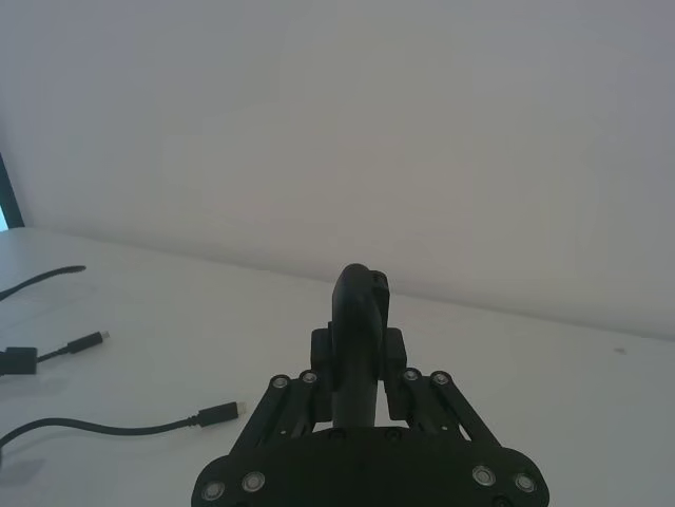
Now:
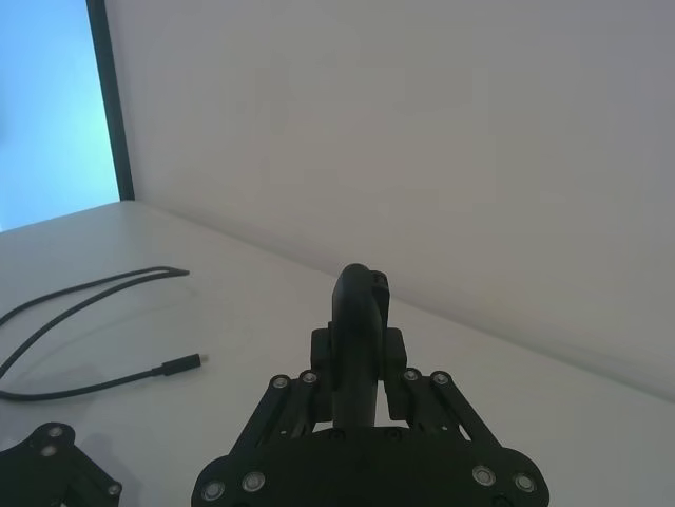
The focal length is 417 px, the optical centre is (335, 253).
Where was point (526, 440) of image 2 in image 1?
hidden
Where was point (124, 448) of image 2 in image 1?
[41, 405]
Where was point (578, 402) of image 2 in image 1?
[390, 317]
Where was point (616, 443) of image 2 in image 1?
[409, 335]
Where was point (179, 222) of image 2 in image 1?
[73, 238]
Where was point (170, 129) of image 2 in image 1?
[52, 154]
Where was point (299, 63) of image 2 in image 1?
[161, 89]
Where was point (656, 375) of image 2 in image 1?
[451, 293]
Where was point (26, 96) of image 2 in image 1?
out of view
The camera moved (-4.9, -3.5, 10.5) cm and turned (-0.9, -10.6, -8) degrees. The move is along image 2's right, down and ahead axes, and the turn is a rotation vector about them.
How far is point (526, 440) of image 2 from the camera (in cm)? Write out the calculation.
Match in image 1: hidden, so can't triangulate
Depth by eye ≈ 25.8 cm
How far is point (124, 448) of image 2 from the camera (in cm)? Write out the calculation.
Match in image 1: (41, 405)
Lens distortion: small
Corrected for the turn = (41, 405) rotated by (0.9, 10.6, 8) degrees = (130, 350)
Shift in y = 350 - 448 = -98 px
Pixels from centre = 350 - 253 = 97 px
Depth = (focal length * move down - pixels from centre * move ahead) / shift = (417 * (-3.5) - 97 * 10.5) / (-98) = (-1459.5 - 1018.5) / (-98) = -2478 / (-98) = 25.3 cm
